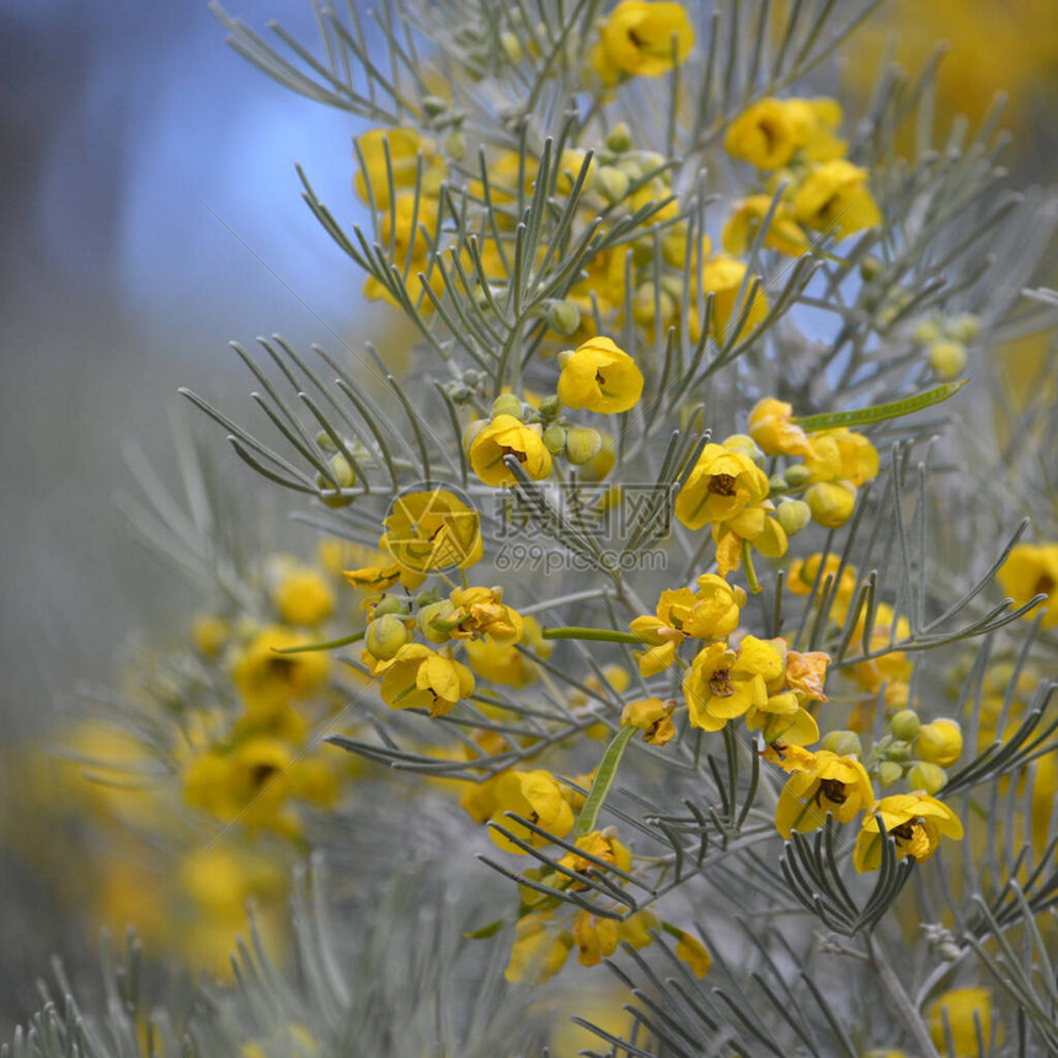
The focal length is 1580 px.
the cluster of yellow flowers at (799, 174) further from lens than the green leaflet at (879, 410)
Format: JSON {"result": true}
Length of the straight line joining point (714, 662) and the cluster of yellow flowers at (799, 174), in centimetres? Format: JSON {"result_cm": 12.3}
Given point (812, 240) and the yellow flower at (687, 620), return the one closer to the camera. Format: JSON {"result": "yellow flower at (687, 620)"}
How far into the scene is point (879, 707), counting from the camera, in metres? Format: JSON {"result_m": 0.262}
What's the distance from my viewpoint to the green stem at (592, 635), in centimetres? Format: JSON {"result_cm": 23.4}
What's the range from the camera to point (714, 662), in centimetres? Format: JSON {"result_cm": 22.3}
